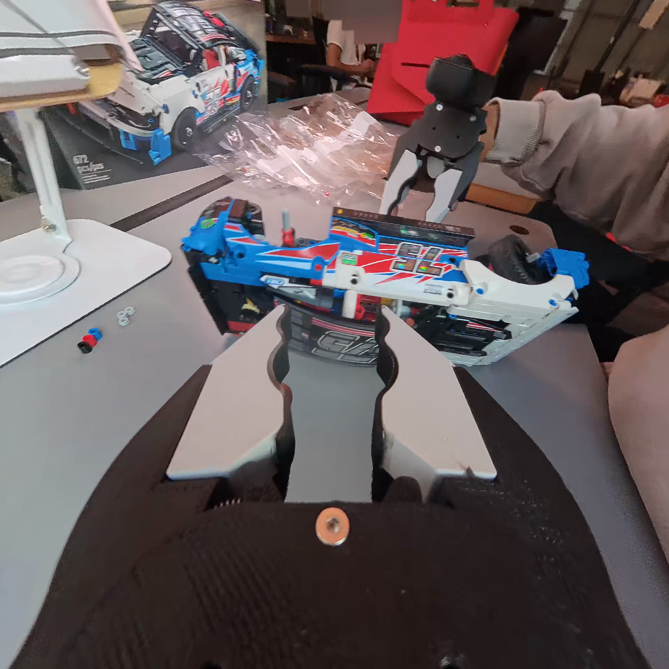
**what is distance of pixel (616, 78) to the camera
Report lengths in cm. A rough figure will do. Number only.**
366

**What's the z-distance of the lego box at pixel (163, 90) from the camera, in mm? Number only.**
431

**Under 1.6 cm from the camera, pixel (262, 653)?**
No.

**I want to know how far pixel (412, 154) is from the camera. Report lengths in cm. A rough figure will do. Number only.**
35

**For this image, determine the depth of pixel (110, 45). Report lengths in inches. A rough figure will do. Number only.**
10

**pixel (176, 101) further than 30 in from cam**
No.

